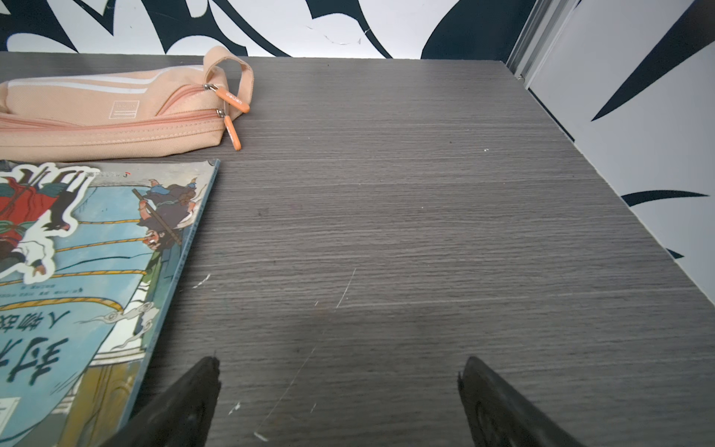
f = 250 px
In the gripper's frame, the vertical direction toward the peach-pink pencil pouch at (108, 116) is up.
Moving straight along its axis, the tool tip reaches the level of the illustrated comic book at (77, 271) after 67 millimeters.
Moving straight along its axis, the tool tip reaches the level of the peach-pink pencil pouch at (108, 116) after 187 millimeters.
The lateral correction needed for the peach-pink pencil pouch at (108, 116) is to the left.
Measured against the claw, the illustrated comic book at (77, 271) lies left.
